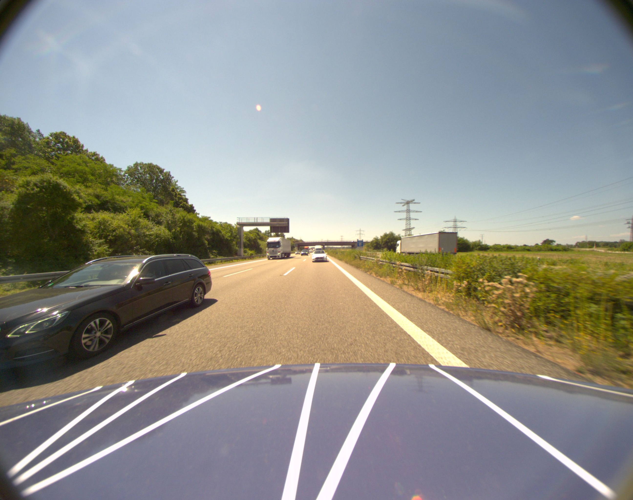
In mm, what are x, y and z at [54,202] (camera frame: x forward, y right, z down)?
(13673, -16201, -3097)

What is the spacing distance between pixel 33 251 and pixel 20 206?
9.14 feet

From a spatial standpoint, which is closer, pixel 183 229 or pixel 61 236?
pixel 61 236

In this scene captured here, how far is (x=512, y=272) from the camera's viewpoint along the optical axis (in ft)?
16.8

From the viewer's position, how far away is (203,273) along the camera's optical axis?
269 inches

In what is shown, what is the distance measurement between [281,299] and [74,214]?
1827cm

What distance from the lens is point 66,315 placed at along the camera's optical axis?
10.9 feet

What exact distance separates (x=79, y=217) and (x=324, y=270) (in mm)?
19451

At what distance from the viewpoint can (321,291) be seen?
8.69 m

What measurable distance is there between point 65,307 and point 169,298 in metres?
1.79

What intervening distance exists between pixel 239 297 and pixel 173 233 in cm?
2398

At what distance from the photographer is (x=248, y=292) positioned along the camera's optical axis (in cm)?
890

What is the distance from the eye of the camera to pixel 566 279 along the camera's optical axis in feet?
12.4

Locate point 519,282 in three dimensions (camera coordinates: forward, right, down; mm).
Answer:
(4637, 4215, 631)

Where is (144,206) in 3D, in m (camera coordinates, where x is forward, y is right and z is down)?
(28.65, -22.33, -5.85)

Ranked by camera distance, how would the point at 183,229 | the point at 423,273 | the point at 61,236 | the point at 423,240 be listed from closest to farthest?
the point at 423,273 → the point at 61,236 → the point at 183,229 → the point at 423,240

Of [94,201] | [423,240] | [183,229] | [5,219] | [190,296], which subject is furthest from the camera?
[423,240]

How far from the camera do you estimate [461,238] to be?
91.5 feet

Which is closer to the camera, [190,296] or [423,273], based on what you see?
[190,296]

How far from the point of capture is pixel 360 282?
10.8 metres

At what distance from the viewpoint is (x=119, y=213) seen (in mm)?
26236

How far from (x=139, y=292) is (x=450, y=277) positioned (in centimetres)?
784

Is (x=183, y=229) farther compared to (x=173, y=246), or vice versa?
(x=183, y=229)
